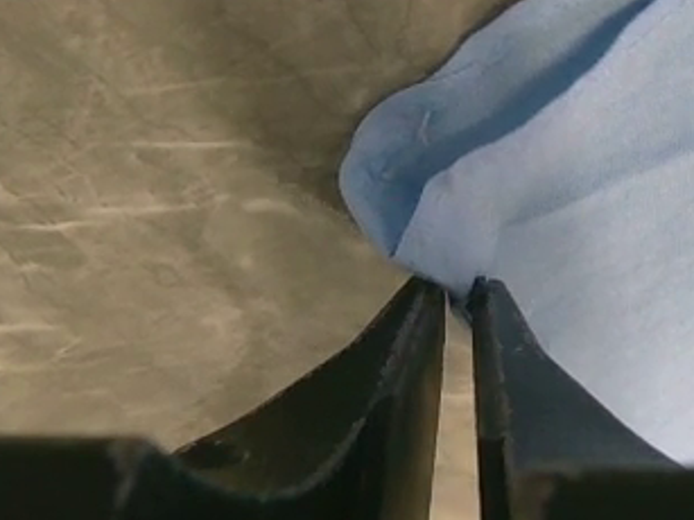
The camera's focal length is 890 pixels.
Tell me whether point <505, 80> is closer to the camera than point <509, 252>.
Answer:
yes
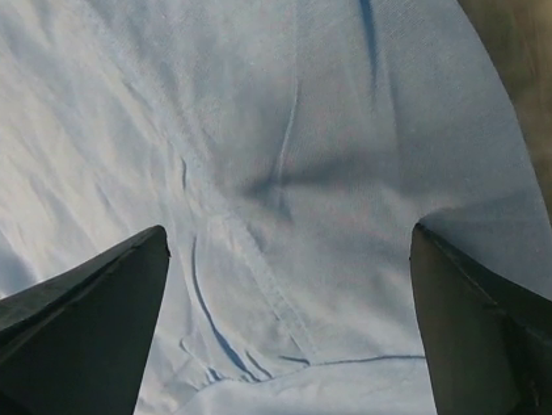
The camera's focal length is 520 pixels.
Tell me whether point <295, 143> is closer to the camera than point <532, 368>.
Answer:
no
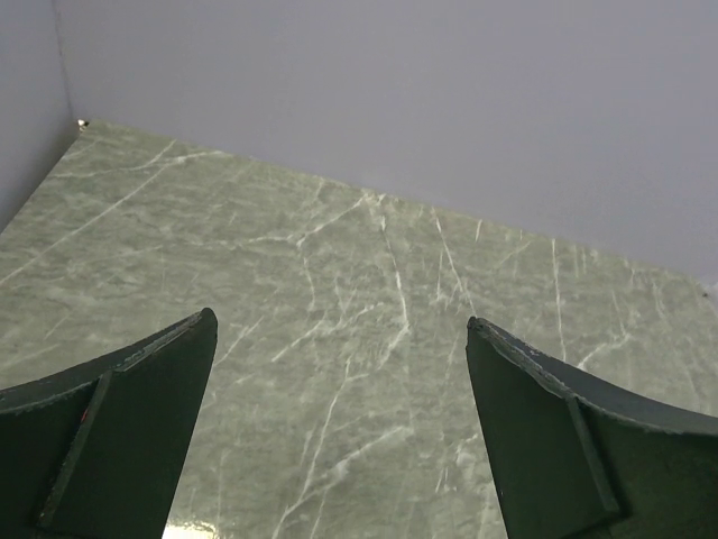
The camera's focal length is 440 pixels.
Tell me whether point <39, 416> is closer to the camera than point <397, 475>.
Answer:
yes
